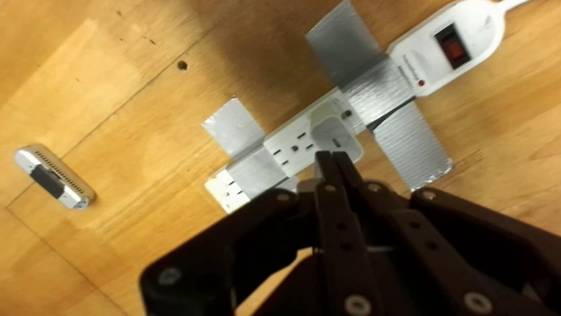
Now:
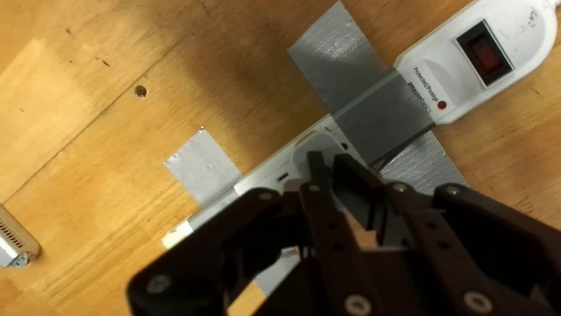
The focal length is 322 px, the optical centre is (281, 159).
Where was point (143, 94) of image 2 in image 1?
[184, 68]
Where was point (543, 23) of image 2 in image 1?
[494, 26]
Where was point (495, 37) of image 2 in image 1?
[461, 35]
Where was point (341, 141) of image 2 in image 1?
[346, 110]
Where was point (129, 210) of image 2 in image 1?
[172, 162]
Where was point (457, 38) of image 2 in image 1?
[435, 35]
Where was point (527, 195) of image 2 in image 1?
[479, 148]
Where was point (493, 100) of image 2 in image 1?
[457, 79]
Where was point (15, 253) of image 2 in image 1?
[79, 198]
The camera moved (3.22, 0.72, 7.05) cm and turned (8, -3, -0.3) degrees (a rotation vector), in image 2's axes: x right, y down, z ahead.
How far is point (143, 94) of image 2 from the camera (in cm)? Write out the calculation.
Same point in image 1: (184, 68)
Lens distortion: small
With the camera's turn undone = (184, 68) rotated by (-8, 3, 0.3) degrees = (205, 115)
Parallax in x = 205 - 143 = 62 px
Pixels from centre = 205 - 281 = -76 px
Depth = (focal length * move right - pixels from centre * move ahead) / parallax = (322 * 3.22 - (-76) * 7.05) / 62 = (1036.84 - (-535.8)) / 62 = 1572.64 / 62 = 25.4 cm
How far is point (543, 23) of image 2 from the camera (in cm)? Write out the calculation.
Same point in image 1: (494, 26)
Lens distortion: small
With the camera's turn undone = (494, 26) rotated by (-8, 3, 0.3) degrees = (509, 73)
Parallax in y = 73 - 23 = 50 px
Pixels from centre = 73 - 159 = -86 px
Depth = (focal length * move down - pixels from centre * move ahead) / parallax = (322 * 0.72 - (-86) * 7.05) / 50 = (231.84 - (-606.3)) / 50 = 838.14 / 50 = 16.8 cm
